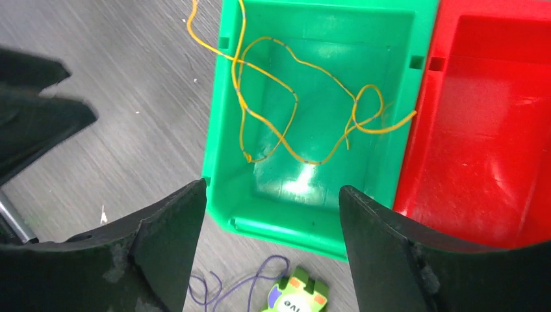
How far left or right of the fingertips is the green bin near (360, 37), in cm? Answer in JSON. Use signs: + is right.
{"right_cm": 6.4}
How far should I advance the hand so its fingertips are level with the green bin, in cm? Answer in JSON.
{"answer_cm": 11.7}
